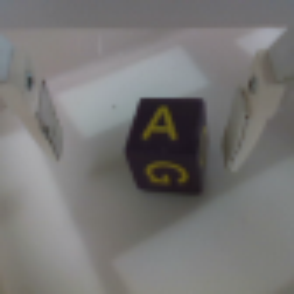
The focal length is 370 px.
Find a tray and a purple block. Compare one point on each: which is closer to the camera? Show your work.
Tray: at (71, 229), depth: about 16.2 cm
Purple block: at (173, 148), depth: about 14.0 cm
Compare the depths: 14.0 < 16.2
Answer: purple block
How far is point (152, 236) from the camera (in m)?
0.154
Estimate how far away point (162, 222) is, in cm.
15.8
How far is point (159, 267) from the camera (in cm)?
14.4
